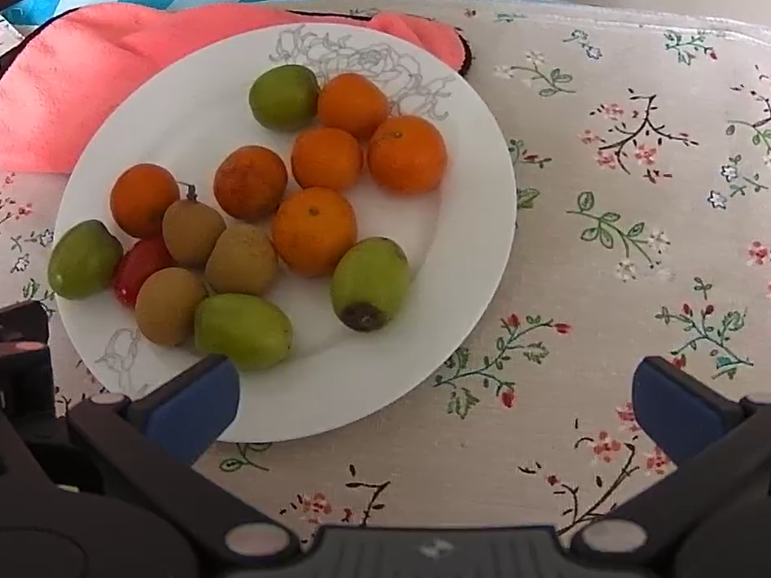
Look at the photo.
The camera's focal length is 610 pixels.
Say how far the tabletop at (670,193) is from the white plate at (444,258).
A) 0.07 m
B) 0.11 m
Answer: B) 0.11 m
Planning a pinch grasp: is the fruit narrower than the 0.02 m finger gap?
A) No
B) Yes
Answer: A) No
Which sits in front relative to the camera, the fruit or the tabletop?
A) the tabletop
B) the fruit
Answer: B) the fruit
